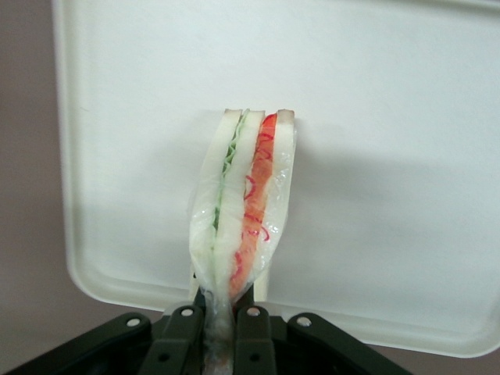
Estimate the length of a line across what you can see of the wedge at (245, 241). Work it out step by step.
Real size: about 4.0 cm
Edge pixels: (189, 234), (276, 246)
Apparent size = sqrt((276 - 189)^2 + (246 - 234)^2) = 88 px
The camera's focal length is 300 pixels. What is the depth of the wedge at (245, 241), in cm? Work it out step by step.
Distance = focal length * real size / apparent size = 300 * 4.0 / 88 = 13.6 cm
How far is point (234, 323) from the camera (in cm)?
12.3
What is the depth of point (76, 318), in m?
0.290
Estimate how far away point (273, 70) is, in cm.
20.8
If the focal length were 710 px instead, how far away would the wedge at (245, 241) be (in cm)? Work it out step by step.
Distance = focal length * real size / apparent size = 710 * 4.0 / 88 = 32.3 cm
